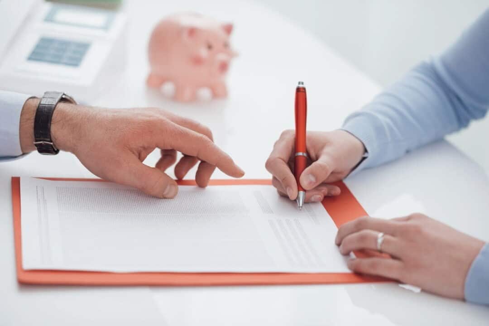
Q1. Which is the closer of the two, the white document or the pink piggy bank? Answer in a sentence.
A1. Looking at the white document and the pink piggy bank, what sits nearer the lens is the white document.

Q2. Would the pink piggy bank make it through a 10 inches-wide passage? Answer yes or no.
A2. Yes.

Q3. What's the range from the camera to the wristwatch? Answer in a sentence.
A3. Along the camera's viewing axis, the wristwatch is 32.3 inches out.

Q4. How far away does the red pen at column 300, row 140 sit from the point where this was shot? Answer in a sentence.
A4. From where the picture was taken, the red pen at column 300, row 140 is about 32.9 inches away.

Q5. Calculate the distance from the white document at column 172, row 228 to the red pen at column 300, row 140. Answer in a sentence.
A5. Between the white document at column 172, row 228 and the red pen at column 300, row 140, the distance is 6.7 inches.

